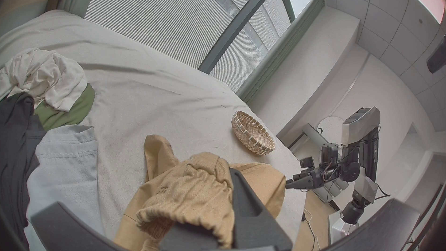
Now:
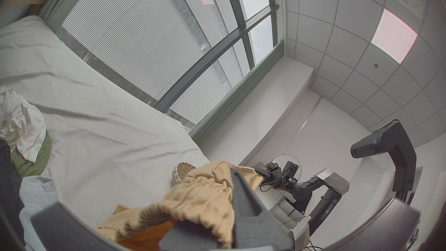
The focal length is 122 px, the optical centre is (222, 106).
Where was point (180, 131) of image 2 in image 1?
[227, 90]
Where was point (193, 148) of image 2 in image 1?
[243, 105]
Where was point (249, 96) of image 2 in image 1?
[293, 52]
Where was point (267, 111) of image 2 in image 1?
[314, 67]
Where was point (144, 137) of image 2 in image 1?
[196, 91]
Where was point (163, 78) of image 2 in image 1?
[203, 39]
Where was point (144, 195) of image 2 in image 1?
[206, 142]
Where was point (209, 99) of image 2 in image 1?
[252, 57]
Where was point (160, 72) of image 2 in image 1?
[199, 33]
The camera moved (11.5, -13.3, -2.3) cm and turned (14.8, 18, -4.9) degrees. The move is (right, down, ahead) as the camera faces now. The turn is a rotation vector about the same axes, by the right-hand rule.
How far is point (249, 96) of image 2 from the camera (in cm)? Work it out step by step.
In image 1: (293, 52)
Lens distortion: too large to triangulate
Estimated depth ≈ 240.0 cm
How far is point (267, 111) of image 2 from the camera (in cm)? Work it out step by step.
In image 1: (314, 67)
Lens distortion: too large to triangulate
Estimated depth ≈ 215.9 cm
